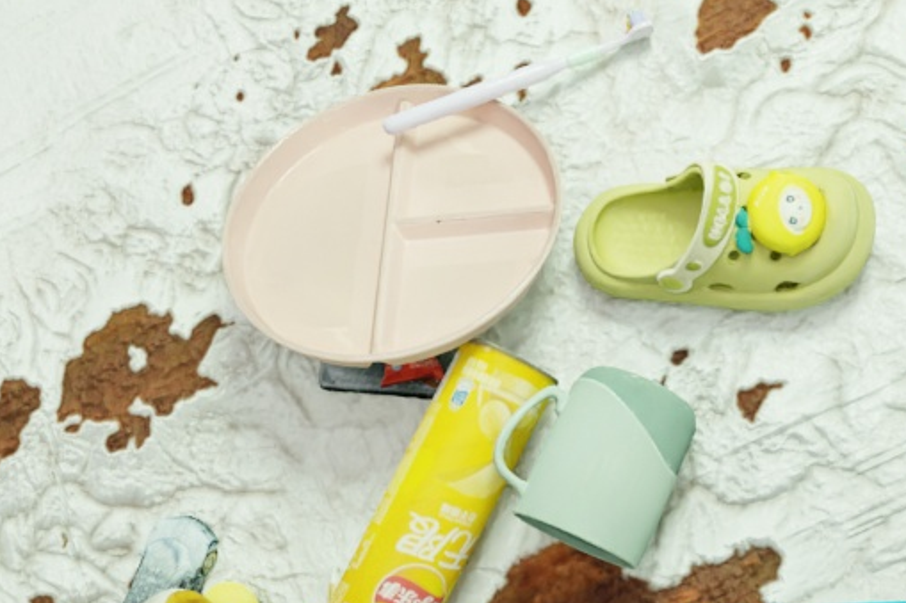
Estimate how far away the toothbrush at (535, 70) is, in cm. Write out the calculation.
Opposite edges: (385, 133), (651, 25)
Real size parallel to the image plane ~ 19.0 cm
Size in the image = sqrt((651 - 385)**2 + (133 - 25)**2) = 287 px
Focal length ~ 1630 px
Distance = focal length * real size / size in the image = 1630 * 19.0 / 287 = 107.9 cm
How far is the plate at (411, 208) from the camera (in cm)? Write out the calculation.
Opposite edges: (224, 225), (557, 225)
Real size parallel to the image plane ~ 21.8 cm
Size in the image = 557 - 224 = 333 px
Distance = focal length * real size / size in the image = 1630 * 21.8 / 333 = 106.7 cm
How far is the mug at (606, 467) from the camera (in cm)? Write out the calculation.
Opposite edges: (626, 370), (556, 539)
Real size parallel to the image plane ~ 11.3 cm
Size in the image = sqrt((626 - 556)**2 + (539 - 370)**2) = 183 px
Distance = focal length * real size / size in the image = 1630 * 11.3 / 183 = 100.7 cm
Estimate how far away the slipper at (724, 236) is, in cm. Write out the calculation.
Opposite edges: (574, 232), (873, 242)
Real size parallel to the image plane ~ 18.6 cm
Size in the image = sqrt((873 - 574)**2 + (242 - 232)**2) = 299 px
Distance = focal length * real size / size in the image = 1630 * 18.6 / 299 = 101.4 cm
